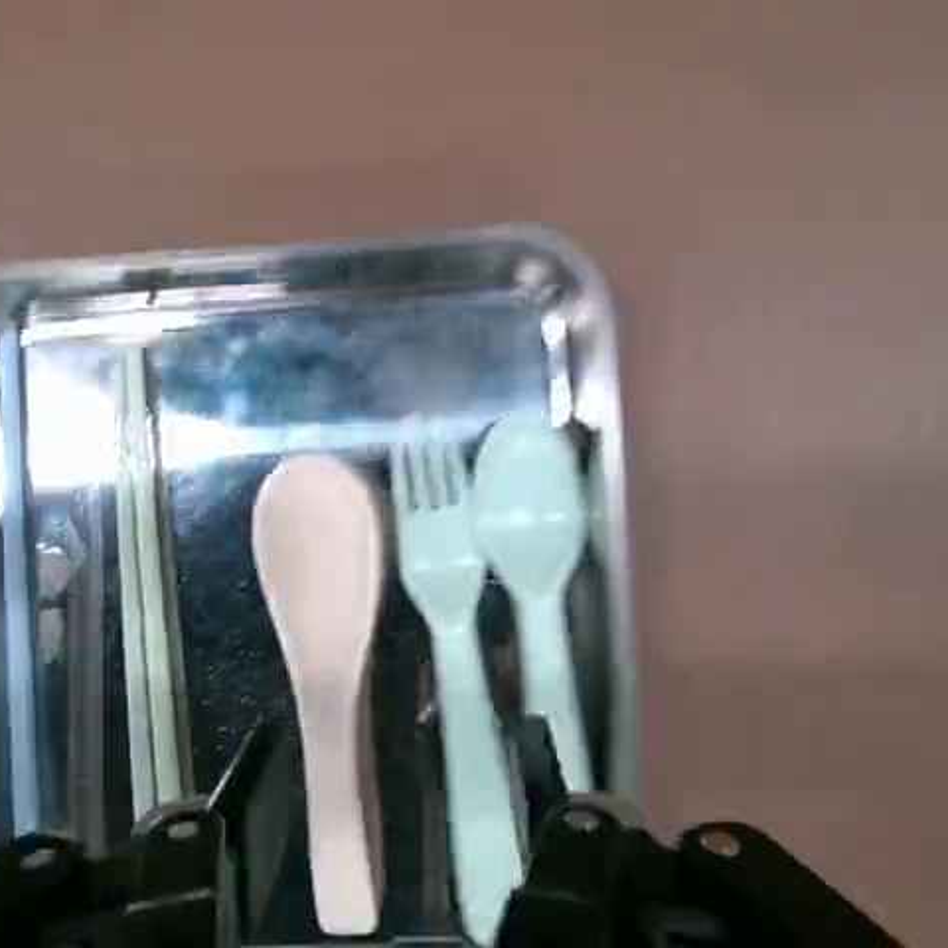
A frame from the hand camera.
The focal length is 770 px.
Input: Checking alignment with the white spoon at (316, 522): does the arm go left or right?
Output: left
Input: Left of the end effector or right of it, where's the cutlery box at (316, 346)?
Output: left
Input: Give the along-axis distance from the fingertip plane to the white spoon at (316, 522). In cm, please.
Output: 6.6
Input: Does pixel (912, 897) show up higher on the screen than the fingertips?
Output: no
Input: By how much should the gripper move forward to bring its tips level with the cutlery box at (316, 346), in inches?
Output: 3.7
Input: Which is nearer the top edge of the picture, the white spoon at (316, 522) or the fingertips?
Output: the white spoon at (316, 522)
